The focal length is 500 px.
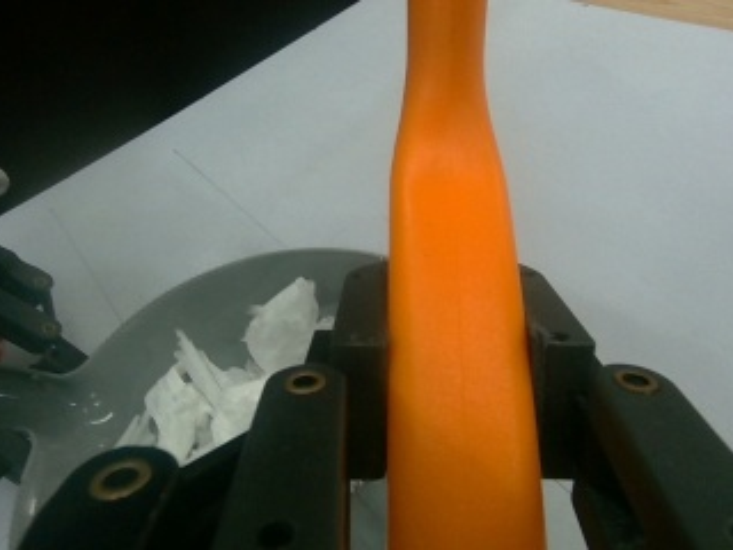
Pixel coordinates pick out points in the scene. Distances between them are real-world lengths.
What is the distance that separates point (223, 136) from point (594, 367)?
344mm

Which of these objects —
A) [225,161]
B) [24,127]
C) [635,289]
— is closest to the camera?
[635,289]

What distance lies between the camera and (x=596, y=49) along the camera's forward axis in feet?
1.060

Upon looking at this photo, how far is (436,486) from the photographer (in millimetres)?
71

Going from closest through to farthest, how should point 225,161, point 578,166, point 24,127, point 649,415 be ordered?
point 649,415 < point 578,166 < point 225,161 < point 24,127

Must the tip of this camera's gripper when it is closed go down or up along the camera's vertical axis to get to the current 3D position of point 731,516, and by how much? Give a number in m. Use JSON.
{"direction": "down", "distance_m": 0.017}

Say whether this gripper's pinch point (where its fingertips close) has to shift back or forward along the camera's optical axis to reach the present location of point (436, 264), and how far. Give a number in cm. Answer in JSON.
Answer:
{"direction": "back", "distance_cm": 2.5}

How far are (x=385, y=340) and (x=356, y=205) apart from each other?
21.4cm

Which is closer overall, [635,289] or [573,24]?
[635,289]

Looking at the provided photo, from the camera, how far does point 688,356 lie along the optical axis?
0.184 meters

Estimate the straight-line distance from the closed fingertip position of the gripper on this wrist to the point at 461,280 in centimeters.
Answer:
2.8

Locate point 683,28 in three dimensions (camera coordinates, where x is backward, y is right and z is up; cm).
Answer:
(-31.5, 21.0, 16.3)

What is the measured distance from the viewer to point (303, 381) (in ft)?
0.243

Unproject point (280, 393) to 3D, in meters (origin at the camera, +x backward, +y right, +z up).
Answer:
(-0.070, -0.012, -0.016)

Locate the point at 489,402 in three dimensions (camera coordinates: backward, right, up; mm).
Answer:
(-75, 19, -19)

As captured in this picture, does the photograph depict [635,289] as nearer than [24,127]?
Yes

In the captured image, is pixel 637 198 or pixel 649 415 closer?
pixel 649 415

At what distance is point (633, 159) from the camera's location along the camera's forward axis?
0.838ft

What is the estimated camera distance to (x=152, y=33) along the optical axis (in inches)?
17.14

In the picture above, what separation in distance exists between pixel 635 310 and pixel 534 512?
161mm

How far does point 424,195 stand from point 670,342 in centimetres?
15.2

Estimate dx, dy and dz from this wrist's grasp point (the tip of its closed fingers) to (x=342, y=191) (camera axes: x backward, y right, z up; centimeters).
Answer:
(-18.6, -2.9, 5.6)

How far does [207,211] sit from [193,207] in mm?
13

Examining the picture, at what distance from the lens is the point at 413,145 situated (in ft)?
0.322

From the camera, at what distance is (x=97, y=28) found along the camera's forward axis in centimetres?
41.6

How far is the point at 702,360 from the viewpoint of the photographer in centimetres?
18.2

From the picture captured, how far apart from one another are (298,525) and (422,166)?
68mm
